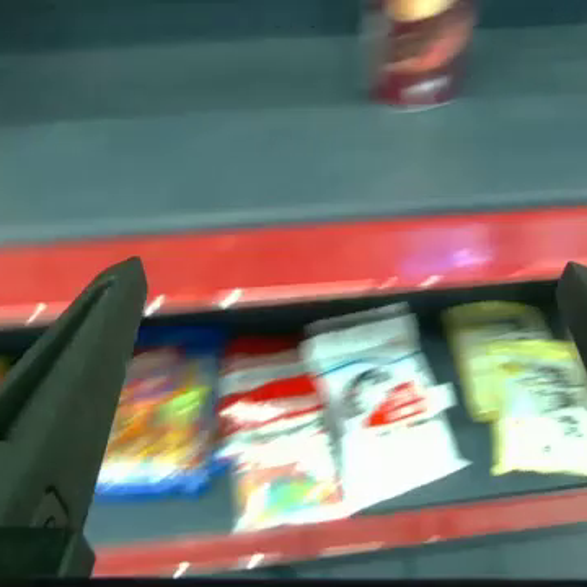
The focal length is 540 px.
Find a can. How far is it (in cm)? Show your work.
Pixel: (419, 30)
Edges: (375, 54), (463, 54)
Size in pixels = 463 - 375 = 88 px
Actual size ≈ 6.3 cm
Distance = focal length · actual size / size in pixels = 540 · 6.3 / 88 = 38.7 cm
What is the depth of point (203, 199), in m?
0.319
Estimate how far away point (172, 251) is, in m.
0.297
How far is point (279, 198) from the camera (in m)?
0.318
